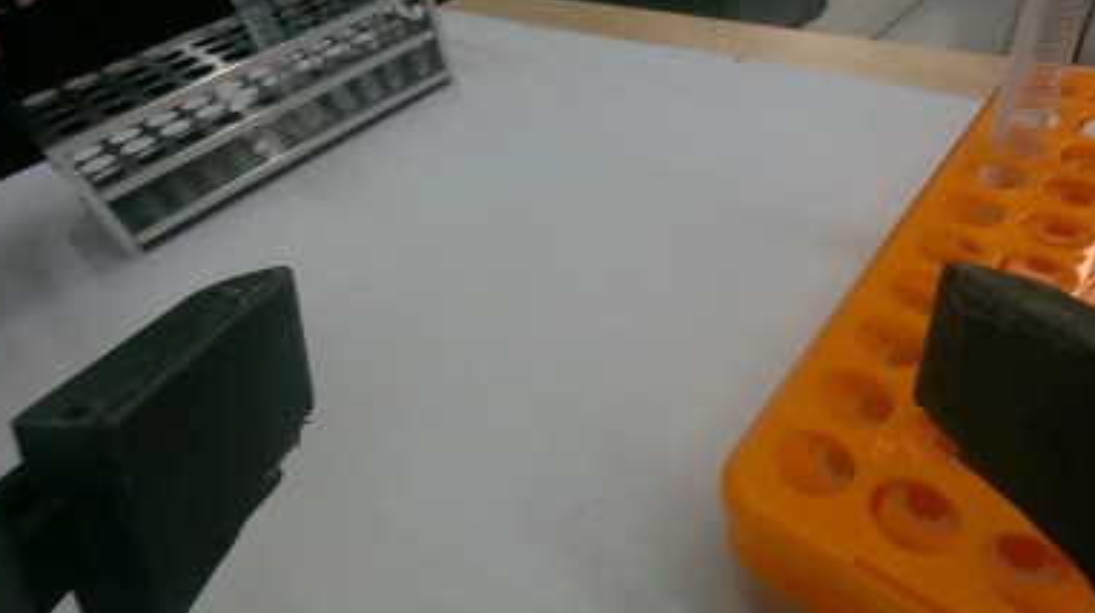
Query: How long is the metal rack at x=164, y=130 physically?
Result: 238 mm
